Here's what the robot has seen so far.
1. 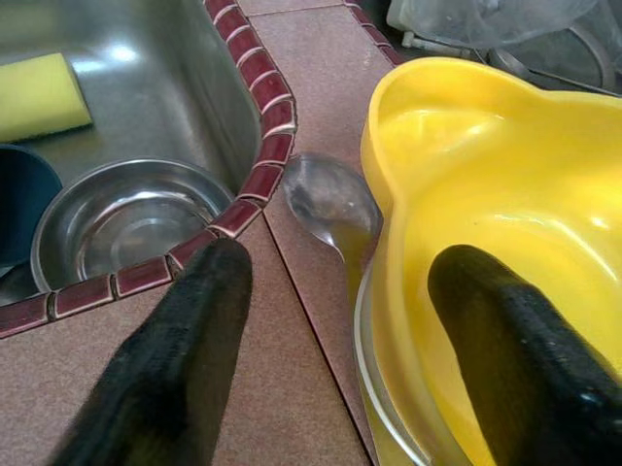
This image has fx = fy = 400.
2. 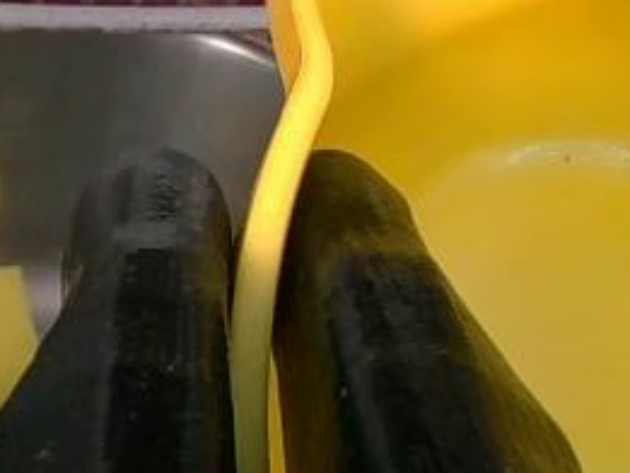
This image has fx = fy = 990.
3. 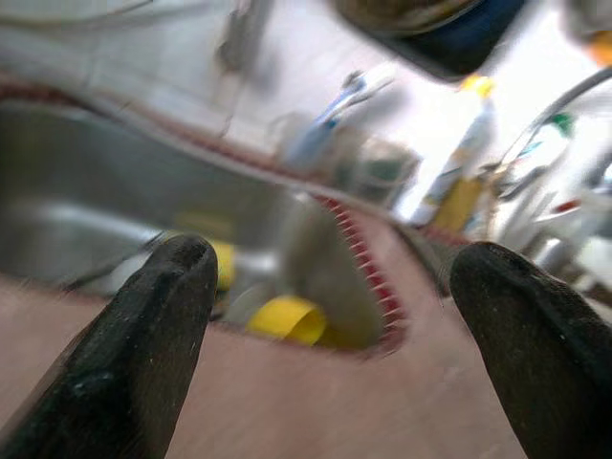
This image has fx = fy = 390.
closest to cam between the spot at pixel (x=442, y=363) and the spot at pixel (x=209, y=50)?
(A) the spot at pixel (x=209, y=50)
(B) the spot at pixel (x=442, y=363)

(B)

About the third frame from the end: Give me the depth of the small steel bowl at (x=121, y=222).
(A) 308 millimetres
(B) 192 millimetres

(A)

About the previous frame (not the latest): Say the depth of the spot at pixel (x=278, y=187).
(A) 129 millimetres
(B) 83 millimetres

(B)

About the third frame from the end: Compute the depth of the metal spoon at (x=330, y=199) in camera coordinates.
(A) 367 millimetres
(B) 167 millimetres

(B)

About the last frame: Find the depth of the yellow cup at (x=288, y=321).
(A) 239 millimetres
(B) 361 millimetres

(B)

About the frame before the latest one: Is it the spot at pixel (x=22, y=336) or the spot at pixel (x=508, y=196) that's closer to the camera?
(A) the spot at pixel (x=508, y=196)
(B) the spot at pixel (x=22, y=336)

(A)

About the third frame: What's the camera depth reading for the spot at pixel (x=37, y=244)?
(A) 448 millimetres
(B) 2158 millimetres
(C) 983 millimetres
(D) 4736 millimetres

(A)

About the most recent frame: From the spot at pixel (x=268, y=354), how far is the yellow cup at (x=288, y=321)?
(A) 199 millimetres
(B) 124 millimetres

(B)

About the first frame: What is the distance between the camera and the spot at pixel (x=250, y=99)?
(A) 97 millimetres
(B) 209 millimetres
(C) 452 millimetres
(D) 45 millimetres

(B)

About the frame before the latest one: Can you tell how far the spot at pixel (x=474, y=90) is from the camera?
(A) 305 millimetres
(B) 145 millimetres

(B)

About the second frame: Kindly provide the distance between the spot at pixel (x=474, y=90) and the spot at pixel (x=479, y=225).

20 millimetres

